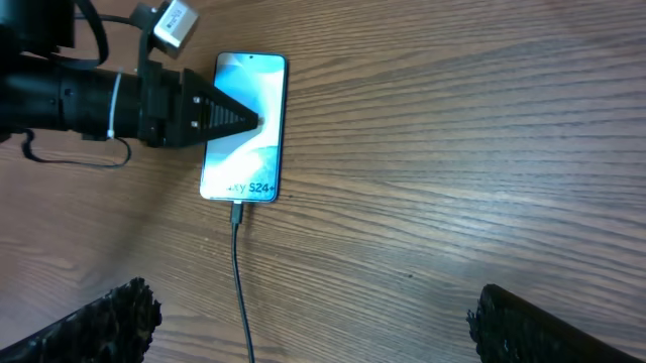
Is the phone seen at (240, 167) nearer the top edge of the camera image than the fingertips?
yes

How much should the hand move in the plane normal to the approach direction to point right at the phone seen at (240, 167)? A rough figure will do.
left by 3 inches, down by 2 inches

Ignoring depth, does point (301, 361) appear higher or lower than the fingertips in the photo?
lower

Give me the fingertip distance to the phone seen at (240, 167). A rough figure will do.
10 inches

